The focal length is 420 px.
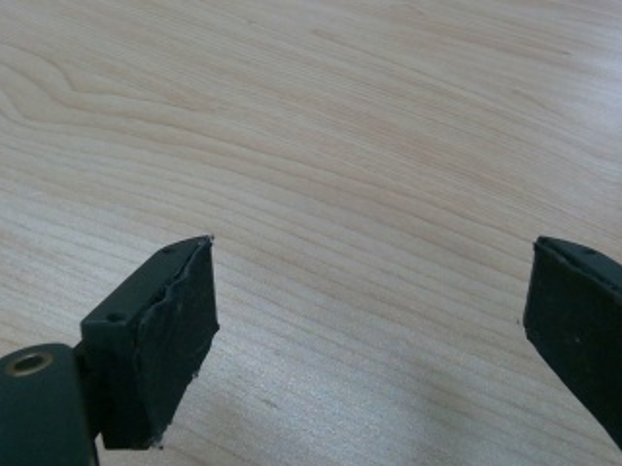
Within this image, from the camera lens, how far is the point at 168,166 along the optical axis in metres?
0.172

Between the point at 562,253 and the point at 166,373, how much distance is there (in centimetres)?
7.7

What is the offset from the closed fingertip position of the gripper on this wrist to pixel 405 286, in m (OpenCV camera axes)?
(0.017, 0.012, 0.030)

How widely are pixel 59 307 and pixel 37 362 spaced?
0.080m

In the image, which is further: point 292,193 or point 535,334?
point 292,193

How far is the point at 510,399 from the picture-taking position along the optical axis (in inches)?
4.72

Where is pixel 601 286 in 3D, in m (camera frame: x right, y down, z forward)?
(0.050, 0.009, 0.070)

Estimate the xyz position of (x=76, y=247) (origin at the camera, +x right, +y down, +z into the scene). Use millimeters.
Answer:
(-79, 5, 147)

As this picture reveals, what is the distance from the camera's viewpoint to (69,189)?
163 mm

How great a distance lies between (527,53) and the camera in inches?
9.39

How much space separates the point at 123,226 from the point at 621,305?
0.482 feet

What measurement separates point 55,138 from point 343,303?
138 millimetres

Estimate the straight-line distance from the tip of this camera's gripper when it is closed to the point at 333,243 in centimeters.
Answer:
4.0

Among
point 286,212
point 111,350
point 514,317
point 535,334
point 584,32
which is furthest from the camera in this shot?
point 584,32

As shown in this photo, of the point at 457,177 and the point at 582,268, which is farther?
the point at 457,177

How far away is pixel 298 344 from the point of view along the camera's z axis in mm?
129

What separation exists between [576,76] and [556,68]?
11mm

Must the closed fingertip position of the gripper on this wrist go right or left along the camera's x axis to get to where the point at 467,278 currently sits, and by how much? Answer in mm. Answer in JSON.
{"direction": "right", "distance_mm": 40}

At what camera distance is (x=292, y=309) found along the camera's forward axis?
0.444 feet

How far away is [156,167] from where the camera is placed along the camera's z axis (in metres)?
0.171

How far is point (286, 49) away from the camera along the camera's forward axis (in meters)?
0.228

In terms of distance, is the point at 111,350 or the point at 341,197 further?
the point at 341,197

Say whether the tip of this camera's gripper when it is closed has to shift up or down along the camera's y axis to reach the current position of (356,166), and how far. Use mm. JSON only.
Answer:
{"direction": "up", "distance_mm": 35}

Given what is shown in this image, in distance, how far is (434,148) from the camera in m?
0.184

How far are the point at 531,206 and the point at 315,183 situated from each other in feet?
0.287

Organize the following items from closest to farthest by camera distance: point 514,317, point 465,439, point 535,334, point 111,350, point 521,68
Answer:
point 111,350, point 535,334, point 465,439, point 514,317, point 521,68

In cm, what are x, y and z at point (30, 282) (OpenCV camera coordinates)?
(-8.9, 1.6, 13.9)
